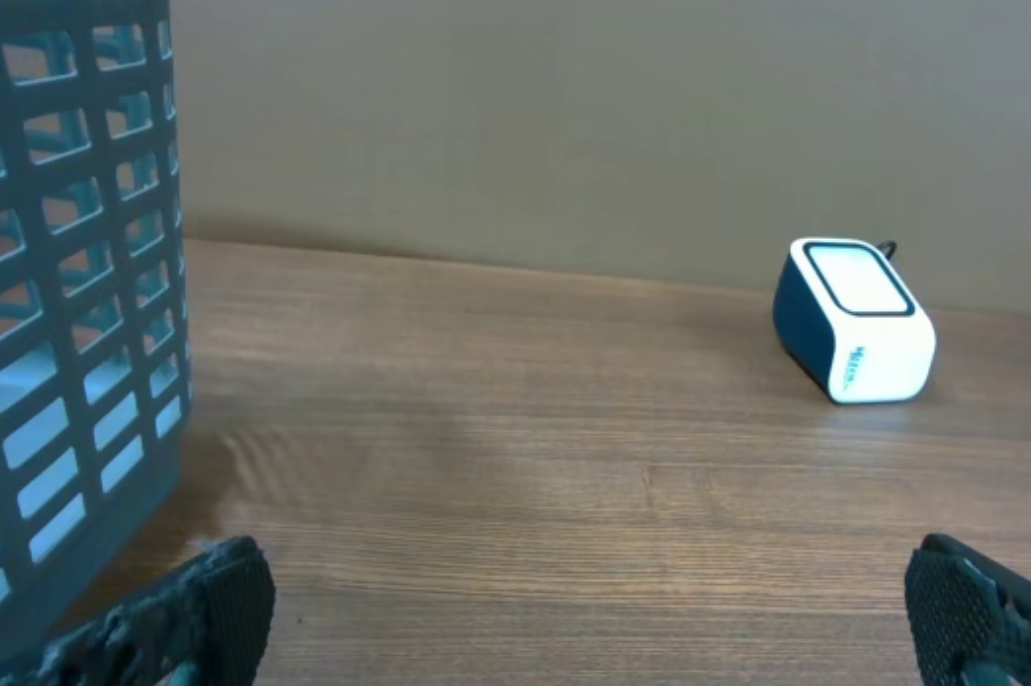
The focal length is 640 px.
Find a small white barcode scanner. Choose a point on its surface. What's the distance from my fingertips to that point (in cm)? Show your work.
Where the fingertips would meet: pixel (586, 570), depth ≈ 9.5 cm
Small white barcode scanner: pixel (852, 322), depth ≈ 45.6 cm
Ahead = object depth − fingertip depth = 45.6 − 9.5 = 36.1 cm
Right of the fingertips ≈ 18.6 cm
Down from the fingertips ≈ -4.9 cm
Straight-line distance = √(ahead² + right² + down²) = √(36.1² + 18.6² + (-4.9)²) = 40.9 cm
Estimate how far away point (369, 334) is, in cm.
47.8
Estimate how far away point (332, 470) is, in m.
0.348
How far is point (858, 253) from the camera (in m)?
0.515
